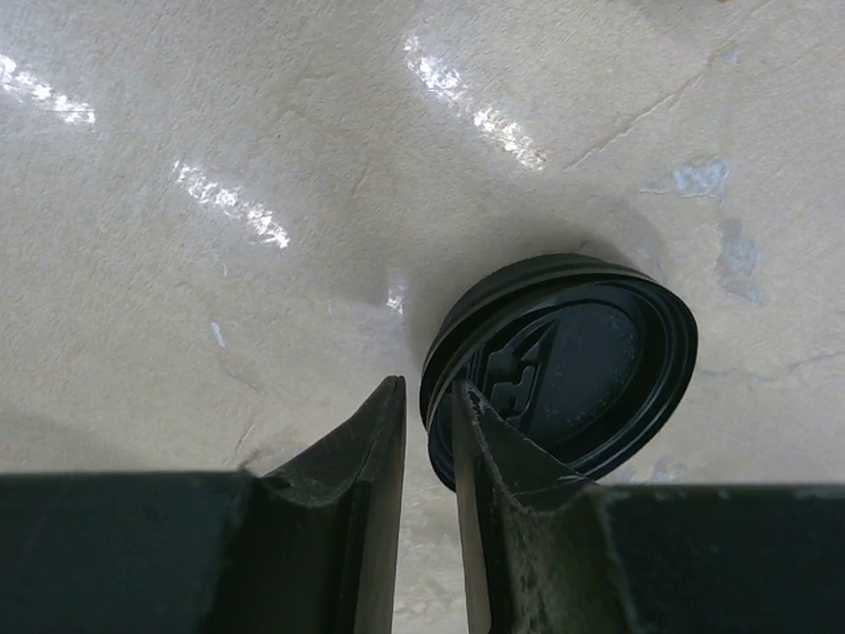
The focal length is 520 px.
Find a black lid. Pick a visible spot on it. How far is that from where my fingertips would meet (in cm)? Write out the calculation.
Where the fingertips would meet: pixel (428, 387), depth ≈ 14.9 cm
Black lid: pixel (578, 349), depth ≈ 17.8 cm
Ahead = object depth − fingertip depth = 17.8 − 14.9 = 2.9 cm
Right of the fingertips ≈ 5.1 cm
Down from the fingertips ≈ -1.0 cm
Total distance = √(ahead² + right² + down²) = √(2.9² + 5.1² + (-1.0)²) = 6.0 cm
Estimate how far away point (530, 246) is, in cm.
16.7
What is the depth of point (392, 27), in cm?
13.0
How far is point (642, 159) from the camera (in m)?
0.158
